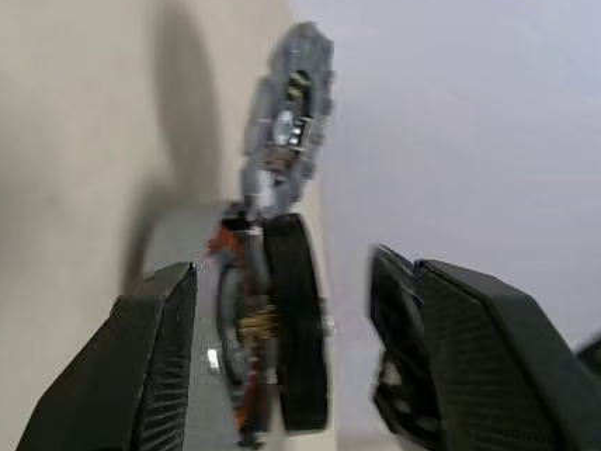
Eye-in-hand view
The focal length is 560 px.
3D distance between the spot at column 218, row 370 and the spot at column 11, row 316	7.8 cm
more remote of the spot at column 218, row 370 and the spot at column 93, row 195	The spot at column 218, row 370
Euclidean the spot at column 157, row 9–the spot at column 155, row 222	8.2 cm
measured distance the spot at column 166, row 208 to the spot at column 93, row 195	4.9 cm
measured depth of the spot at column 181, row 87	21.6 cm
